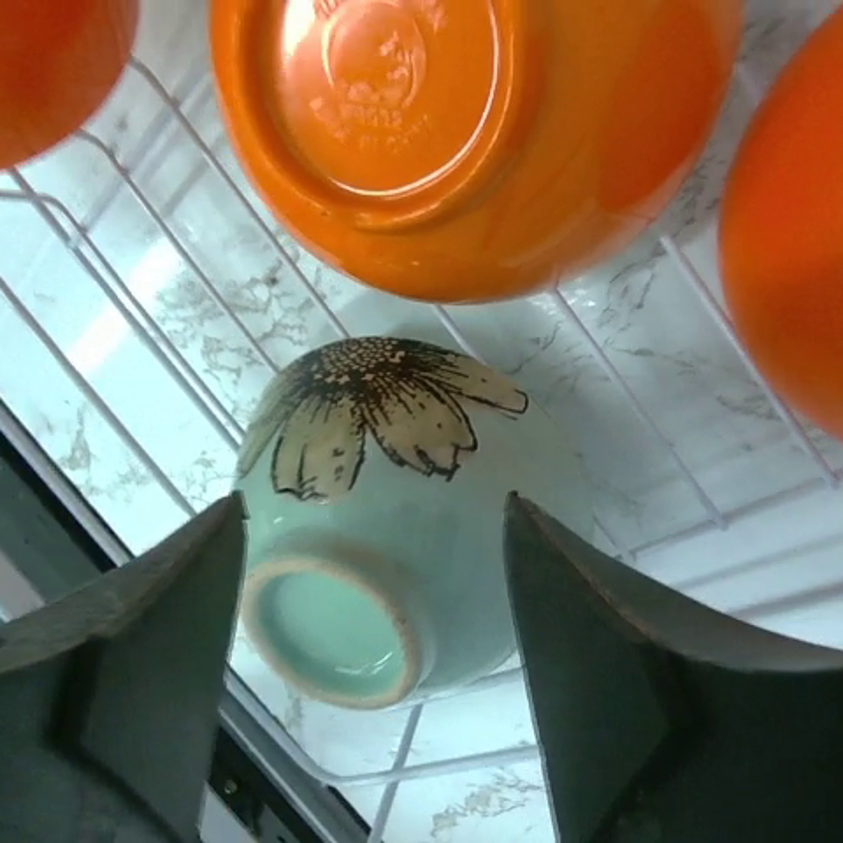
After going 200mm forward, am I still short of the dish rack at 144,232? no
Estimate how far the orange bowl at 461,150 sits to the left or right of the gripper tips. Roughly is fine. right 16mm
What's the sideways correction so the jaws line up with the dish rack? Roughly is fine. left 86mm
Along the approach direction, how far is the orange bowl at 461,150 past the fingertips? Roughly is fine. 31mm
